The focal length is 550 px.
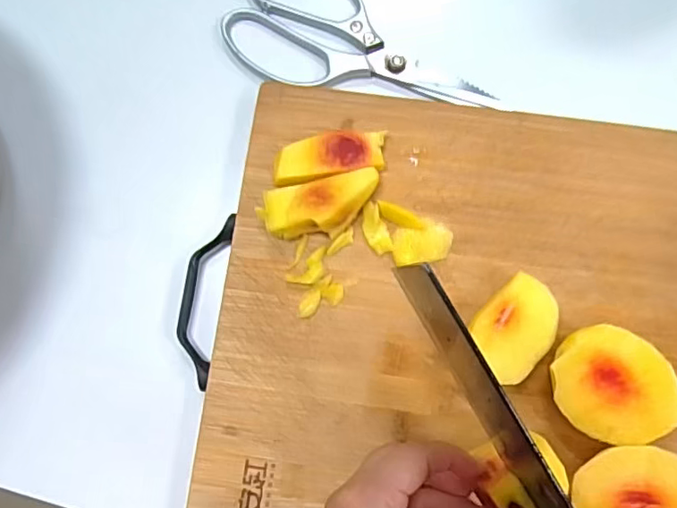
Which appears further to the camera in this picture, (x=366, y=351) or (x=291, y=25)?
(x=291, y=25)

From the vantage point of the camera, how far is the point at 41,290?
0.371 m

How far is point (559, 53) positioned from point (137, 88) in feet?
1.008

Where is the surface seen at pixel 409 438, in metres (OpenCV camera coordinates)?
(0.042, 0.111, 0.332)

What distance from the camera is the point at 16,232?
36.9cm

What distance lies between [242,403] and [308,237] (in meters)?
0.110

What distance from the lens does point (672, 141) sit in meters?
0.352

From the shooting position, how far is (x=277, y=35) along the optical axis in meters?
0.386

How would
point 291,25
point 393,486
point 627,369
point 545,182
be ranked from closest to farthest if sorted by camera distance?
point 393,486 < point 627,369 < point 545,182 < point 291,25

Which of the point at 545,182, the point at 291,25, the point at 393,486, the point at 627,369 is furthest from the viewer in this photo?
the point at 291,25

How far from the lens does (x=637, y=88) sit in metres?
0.402

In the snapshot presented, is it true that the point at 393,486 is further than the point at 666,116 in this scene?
No

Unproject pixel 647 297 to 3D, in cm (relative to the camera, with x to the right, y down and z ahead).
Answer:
(19.0, 2.7, 34.0)

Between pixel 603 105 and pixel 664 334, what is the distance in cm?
17.1

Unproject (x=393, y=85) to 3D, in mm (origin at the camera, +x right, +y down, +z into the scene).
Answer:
(38, -115, 376)

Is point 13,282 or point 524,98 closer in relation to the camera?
point 13,282

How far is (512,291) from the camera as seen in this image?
32.6 cm

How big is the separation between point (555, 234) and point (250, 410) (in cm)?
21.7

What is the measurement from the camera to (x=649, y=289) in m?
0.340

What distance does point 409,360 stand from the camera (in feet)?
1.110

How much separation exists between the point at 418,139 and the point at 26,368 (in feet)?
0.999

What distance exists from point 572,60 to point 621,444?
268 millimetres

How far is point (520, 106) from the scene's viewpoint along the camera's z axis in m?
0.406
